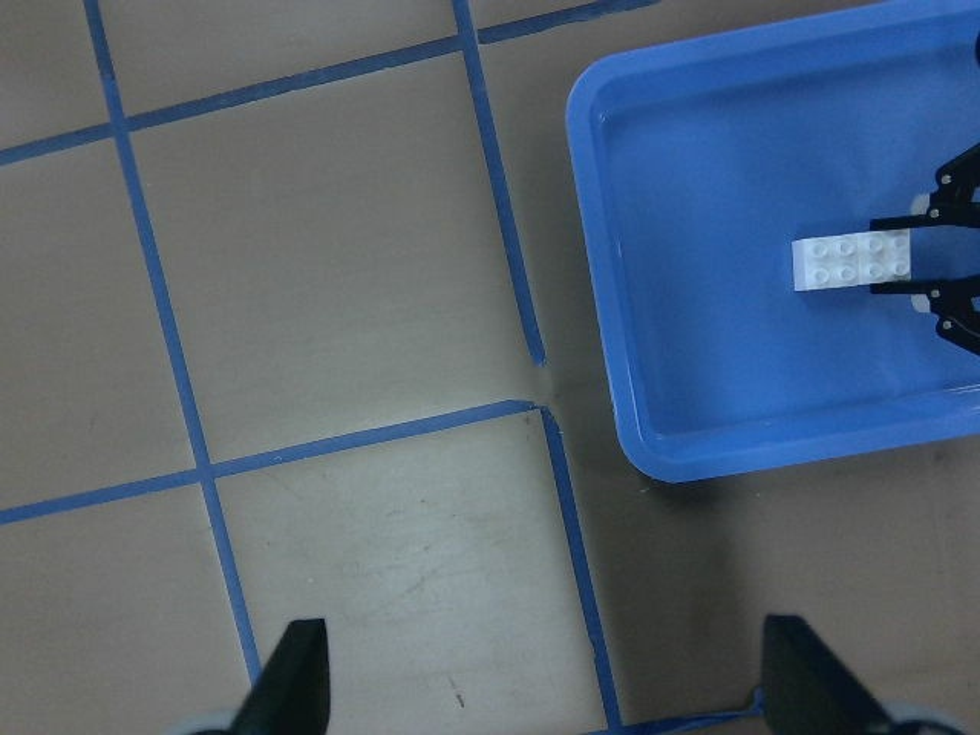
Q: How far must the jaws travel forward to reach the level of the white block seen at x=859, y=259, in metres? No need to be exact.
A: 0.29
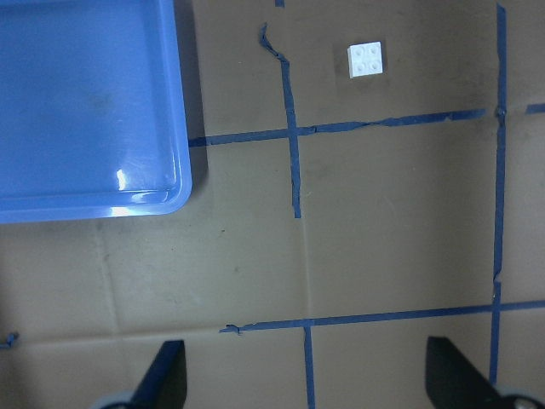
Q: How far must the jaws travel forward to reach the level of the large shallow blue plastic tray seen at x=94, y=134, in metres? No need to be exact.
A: 0.31
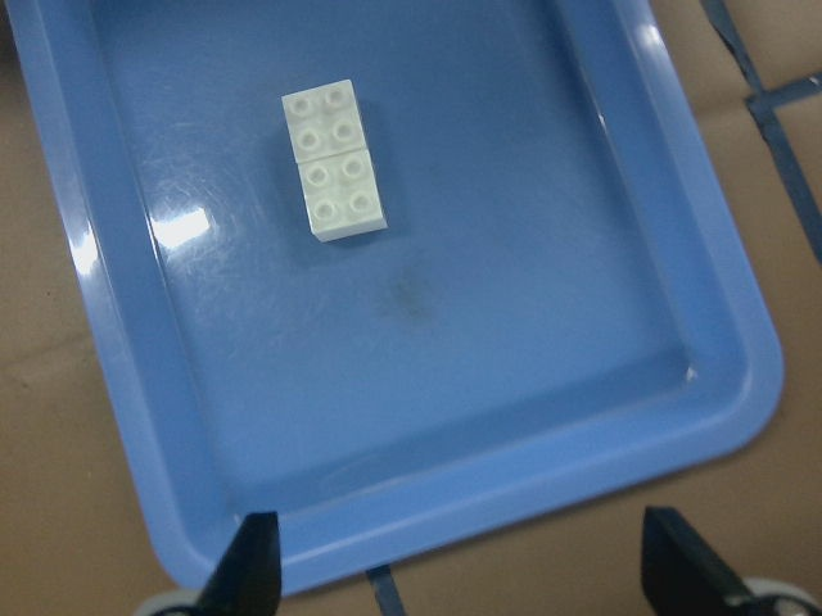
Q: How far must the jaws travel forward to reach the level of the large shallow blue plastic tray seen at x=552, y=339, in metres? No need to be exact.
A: 0.11
